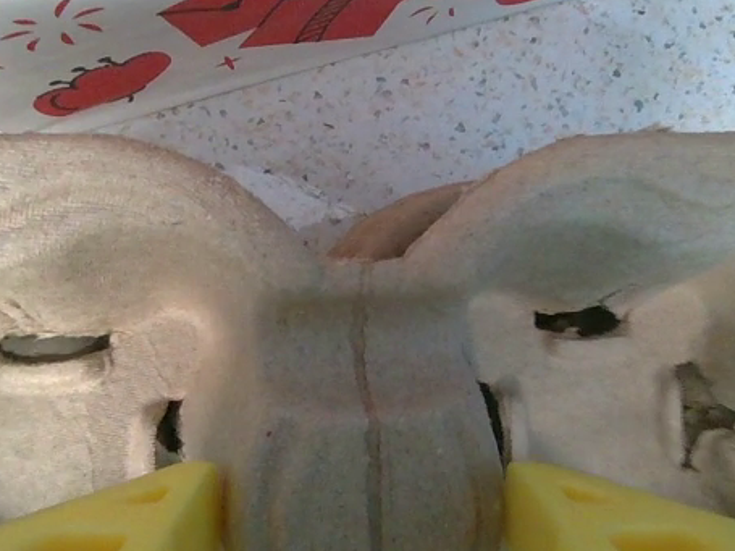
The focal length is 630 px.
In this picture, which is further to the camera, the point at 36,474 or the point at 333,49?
the point at 333,49

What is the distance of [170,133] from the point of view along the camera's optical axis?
0.20 m

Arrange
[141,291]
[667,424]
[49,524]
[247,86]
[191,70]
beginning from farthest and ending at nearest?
[247,86], [191,70], [667,424], [141,291], [49,524]

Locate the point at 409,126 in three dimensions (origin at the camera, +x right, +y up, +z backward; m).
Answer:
(0.014, 0.051, -0.215)

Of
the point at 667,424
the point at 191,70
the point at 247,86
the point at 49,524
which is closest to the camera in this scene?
the point at 49,524

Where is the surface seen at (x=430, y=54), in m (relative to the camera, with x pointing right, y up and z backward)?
(0.022, 0.076, -0.216)

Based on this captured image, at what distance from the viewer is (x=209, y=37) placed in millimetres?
159

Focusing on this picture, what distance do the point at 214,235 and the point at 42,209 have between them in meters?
0.02

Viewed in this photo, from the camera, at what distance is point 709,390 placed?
0.12 m

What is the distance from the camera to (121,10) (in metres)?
0.13

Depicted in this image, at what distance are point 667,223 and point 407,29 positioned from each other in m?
0.14

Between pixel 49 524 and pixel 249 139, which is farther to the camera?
pixel 249 139

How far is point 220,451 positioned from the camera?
93 millimetres

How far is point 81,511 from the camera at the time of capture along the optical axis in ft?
0.24

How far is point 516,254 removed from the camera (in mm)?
94

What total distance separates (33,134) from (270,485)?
0.183 feet

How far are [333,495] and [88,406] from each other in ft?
0.15

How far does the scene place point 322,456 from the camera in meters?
0.09

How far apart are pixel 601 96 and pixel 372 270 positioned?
17.9 centimetres

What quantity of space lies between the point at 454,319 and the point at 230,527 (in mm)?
44

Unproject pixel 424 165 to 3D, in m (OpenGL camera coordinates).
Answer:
(0.019, 0.038, -0.217)

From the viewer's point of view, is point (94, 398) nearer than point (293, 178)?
Yes

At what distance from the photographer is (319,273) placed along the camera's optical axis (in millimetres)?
87
